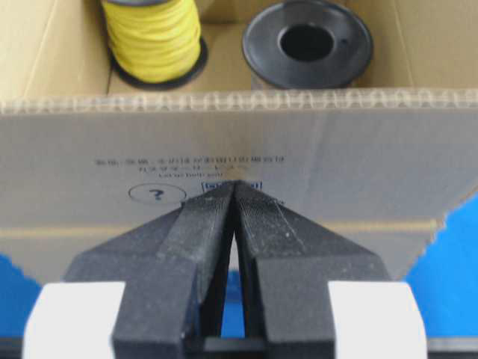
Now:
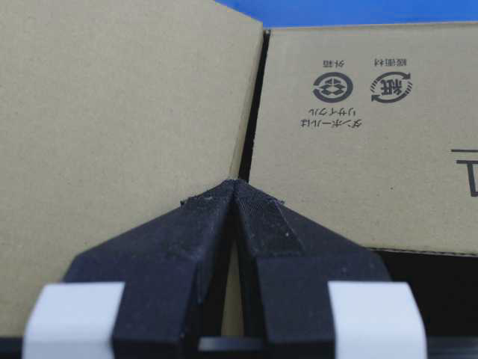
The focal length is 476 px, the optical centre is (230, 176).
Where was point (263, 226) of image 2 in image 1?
on the gripper
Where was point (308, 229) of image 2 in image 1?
on the gripper
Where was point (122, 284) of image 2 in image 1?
on the gripper
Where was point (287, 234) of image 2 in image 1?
on the gripper
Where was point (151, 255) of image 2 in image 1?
on the gripper
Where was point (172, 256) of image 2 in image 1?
on the gripper
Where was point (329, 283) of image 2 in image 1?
on the gripper
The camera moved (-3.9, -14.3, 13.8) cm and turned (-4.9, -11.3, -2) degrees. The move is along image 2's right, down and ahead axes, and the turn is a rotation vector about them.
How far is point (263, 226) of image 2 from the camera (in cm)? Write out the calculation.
Match in image 1: it moves with the camera, so can't triangulate
Depth ≈ 9.8 cm
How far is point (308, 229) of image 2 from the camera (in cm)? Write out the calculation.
Match in image 1: it moves with the camera, so can't triangulate
Depth ≈ 9.4 cm
